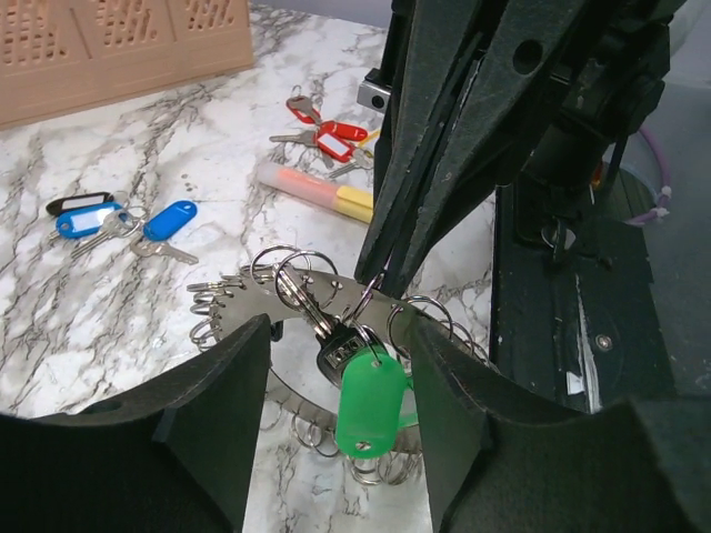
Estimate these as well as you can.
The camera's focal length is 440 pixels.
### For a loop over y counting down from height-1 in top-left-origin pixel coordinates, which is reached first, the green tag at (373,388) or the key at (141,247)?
the green tag

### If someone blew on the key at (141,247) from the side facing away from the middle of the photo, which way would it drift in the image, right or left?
right

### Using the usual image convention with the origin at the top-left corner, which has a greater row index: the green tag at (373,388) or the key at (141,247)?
the green tag

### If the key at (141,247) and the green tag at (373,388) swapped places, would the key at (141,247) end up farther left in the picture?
no

